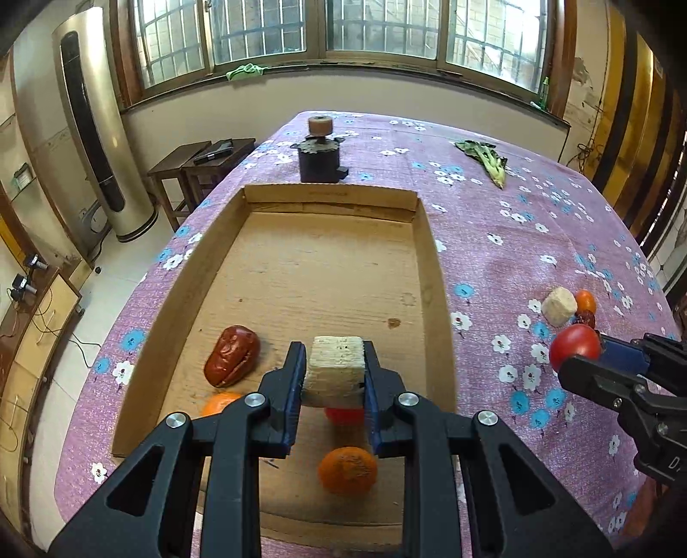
### From the camera, how far is the spot at pixel (196, 170) in inches?
43.0 inches

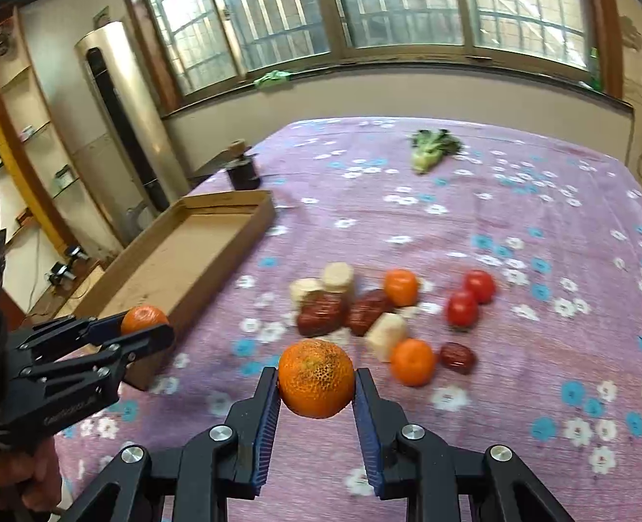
### From the camera, how far is the spot at pixel (68, 344) in inches?
6.2 inches

